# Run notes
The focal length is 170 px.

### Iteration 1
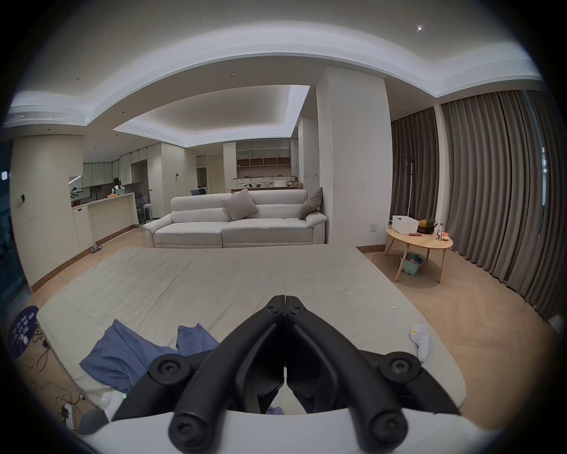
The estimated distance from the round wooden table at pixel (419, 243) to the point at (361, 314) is 118 cm.
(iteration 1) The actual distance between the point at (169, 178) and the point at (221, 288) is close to 538 cm.

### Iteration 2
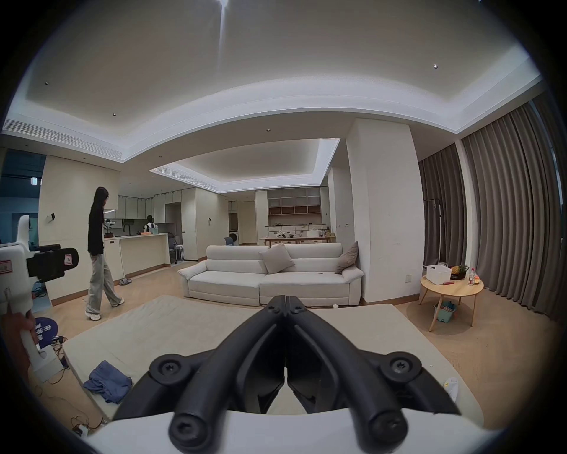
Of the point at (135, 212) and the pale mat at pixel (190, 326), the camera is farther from the point at (135, 212).
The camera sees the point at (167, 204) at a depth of 506 cm.
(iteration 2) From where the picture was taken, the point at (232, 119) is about 173 cm away.
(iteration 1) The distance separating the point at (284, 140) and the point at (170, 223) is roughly 445 cm.
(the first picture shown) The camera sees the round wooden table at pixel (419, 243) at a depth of 119 cm.
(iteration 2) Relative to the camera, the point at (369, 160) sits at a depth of 168 cm.
